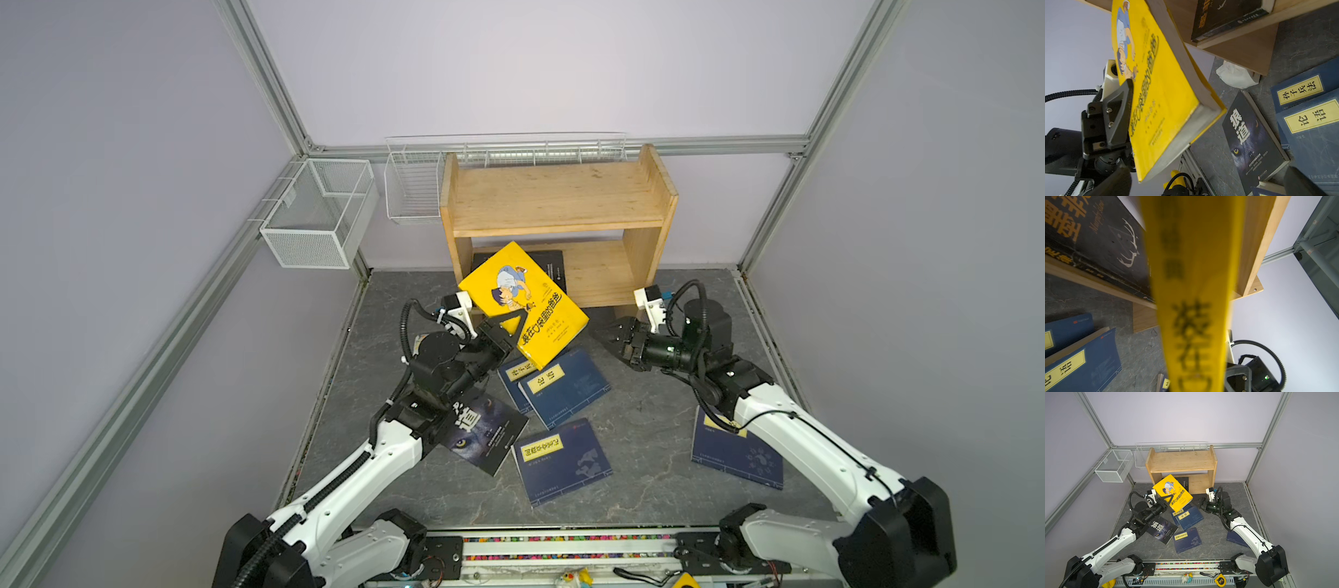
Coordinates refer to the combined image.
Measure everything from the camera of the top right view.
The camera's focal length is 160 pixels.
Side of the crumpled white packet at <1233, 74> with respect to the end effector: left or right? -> Right, no doubt.
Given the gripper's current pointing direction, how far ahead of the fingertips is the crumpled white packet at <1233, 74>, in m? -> Looks like 0.377 m.
